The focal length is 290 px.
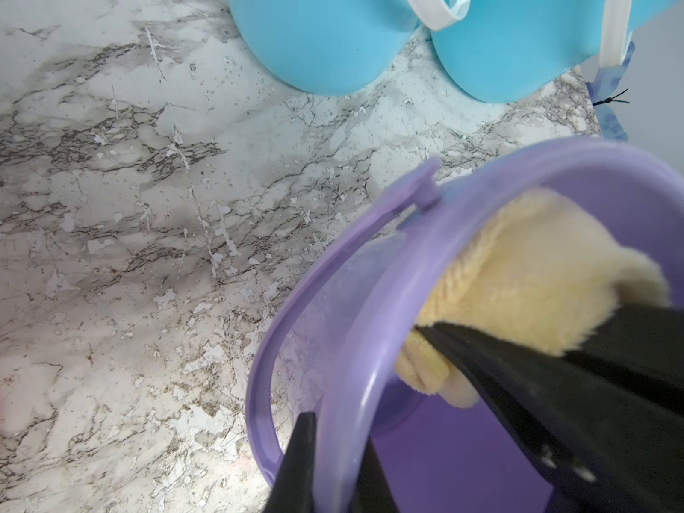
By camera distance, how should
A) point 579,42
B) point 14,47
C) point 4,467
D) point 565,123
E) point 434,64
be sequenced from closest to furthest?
point 4,467 → point 14,47 → point 579,42 → point 434,64 → point 565,123

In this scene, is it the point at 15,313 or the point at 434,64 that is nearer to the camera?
the point at 15,313

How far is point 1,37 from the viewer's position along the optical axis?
0.194 m

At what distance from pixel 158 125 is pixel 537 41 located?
13.15 inches

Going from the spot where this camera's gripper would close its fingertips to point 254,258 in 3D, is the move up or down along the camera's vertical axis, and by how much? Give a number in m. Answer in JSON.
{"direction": "up", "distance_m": 0.050}

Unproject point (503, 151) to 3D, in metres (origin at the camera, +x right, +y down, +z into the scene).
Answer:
(0.202, -0.123, 0.380)

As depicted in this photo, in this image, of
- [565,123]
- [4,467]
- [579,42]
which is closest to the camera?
[4,467]

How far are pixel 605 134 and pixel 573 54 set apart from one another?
318 millimetres

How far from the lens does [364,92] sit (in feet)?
1.009

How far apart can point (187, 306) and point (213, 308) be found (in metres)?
0.019

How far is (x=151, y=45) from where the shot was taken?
0.232 metres

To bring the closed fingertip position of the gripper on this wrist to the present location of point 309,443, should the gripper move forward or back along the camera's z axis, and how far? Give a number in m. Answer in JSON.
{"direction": "back", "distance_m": 0.017}

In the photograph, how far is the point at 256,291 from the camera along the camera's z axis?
9.34 inches

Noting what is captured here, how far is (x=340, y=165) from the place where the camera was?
285mm

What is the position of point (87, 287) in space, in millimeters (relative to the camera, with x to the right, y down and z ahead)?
(-182, 21, 193)

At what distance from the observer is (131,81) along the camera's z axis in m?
0.222

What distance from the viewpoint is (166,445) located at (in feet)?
0.649

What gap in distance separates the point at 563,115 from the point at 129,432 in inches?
24.03

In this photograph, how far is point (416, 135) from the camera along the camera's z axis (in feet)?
1.074

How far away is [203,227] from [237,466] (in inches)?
6.96

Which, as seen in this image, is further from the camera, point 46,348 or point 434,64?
point 434,64

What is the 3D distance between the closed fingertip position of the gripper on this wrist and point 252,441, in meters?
0.061

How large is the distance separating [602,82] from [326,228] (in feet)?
1.780

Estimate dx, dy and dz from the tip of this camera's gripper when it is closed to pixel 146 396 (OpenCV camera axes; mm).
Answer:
(-135, 43, 103)

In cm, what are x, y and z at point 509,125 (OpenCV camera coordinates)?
(21.6, -16.0, 39.3)

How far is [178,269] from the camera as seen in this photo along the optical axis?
217mm

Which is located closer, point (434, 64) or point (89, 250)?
point (89, 250)
